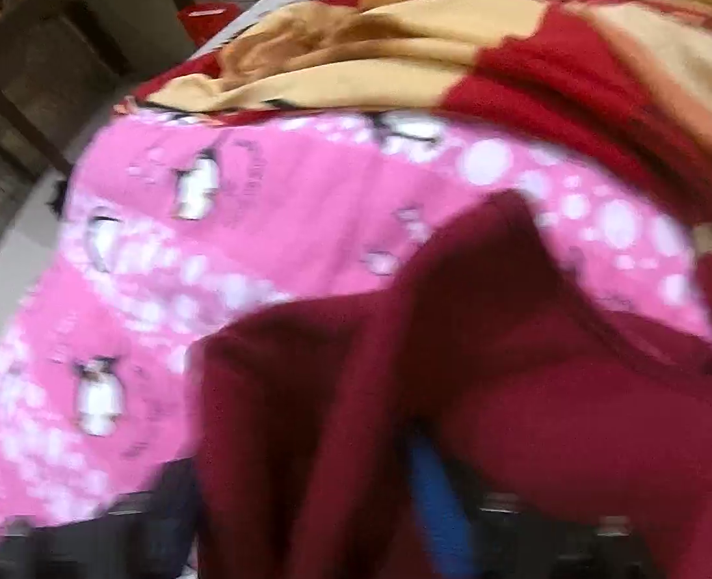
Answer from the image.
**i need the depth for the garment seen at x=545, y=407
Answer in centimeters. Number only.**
11

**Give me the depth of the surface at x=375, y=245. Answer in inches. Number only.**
6

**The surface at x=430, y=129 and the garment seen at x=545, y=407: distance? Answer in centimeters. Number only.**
12

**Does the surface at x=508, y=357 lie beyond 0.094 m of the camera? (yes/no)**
Yes

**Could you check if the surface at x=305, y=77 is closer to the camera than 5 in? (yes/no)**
No

